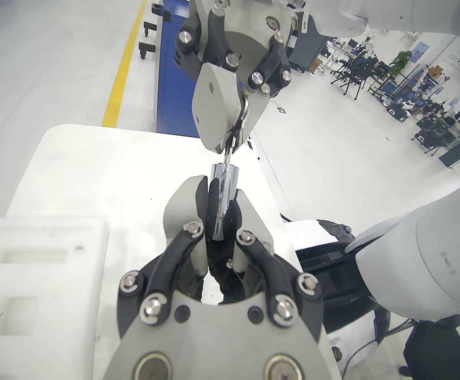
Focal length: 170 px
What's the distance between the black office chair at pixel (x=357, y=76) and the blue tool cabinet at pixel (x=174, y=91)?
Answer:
5591 mm.
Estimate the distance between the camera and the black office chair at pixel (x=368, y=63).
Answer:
3972 mm.
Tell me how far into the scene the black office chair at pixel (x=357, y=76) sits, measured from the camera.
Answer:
4177 mm.
